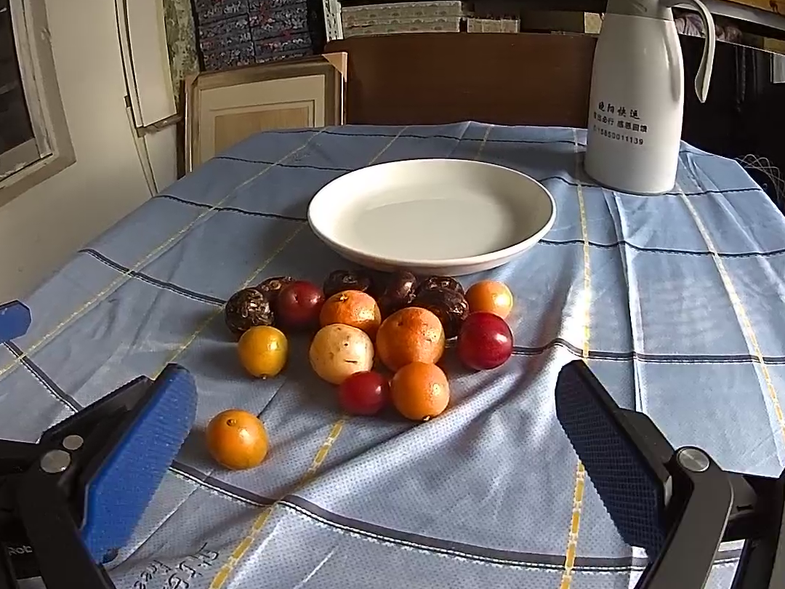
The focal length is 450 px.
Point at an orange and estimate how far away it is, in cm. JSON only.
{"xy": [409, 334], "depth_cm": 29.0}
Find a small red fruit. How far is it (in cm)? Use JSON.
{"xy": [485, 337], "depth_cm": 28.8}
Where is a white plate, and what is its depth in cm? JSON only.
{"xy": [421, 215], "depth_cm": 50.4}
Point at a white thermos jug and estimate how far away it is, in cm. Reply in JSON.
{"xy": [635, 94], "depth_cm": 47.9}
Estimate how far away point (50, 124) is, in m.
1.157
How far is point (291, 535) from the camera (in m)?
0.193
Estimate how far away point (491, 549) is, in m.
0.181
